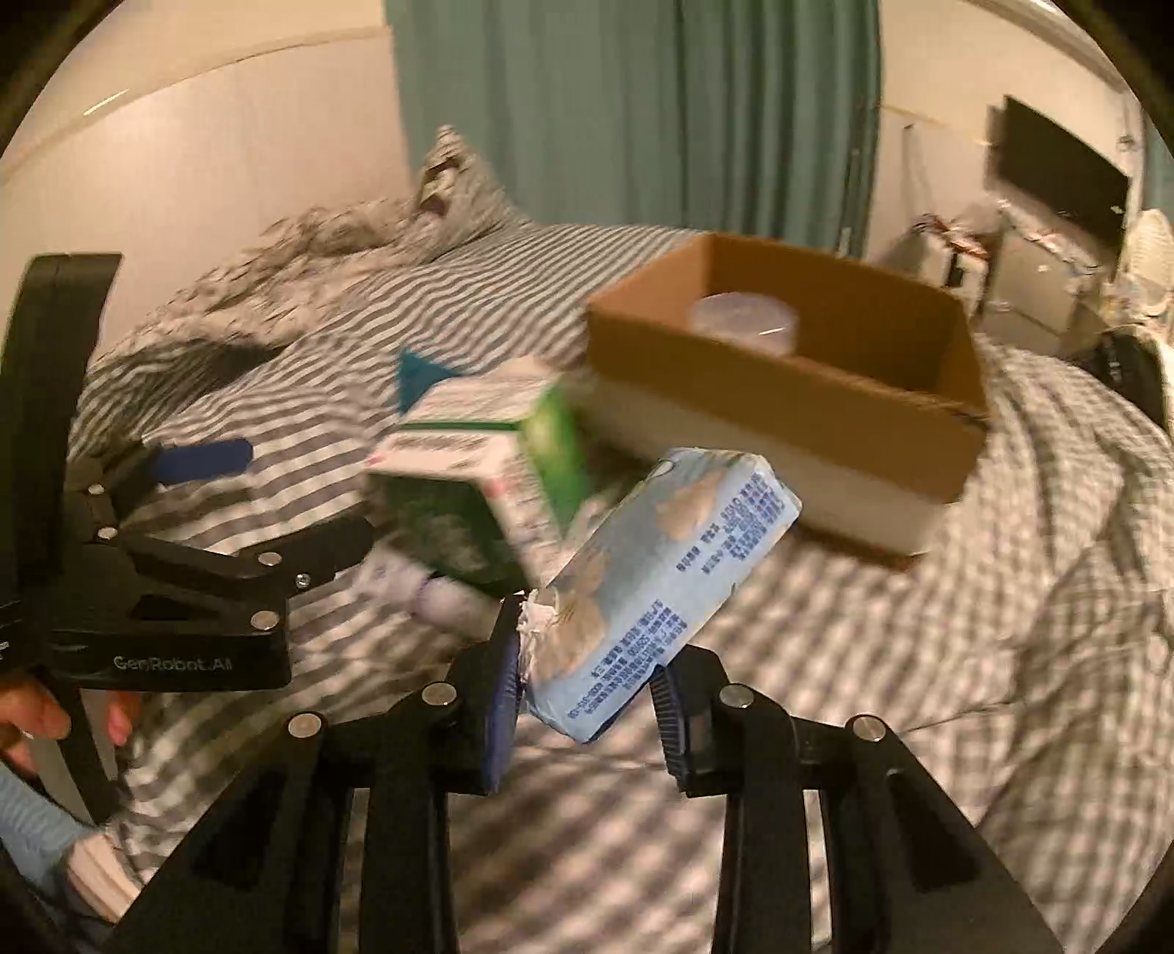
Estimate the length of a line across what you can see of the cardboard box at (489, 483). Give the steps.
True size ~ 10.4 cm
Opposite edges: (389, 512), (581, 458)
Size in pixels = sqrt((581 - 389)**2 + (512 - 458)**2) = 199 px
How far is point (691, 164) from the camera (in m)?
1.748
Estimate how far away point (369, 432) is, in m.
0.321
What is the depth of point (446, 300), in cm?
46.8
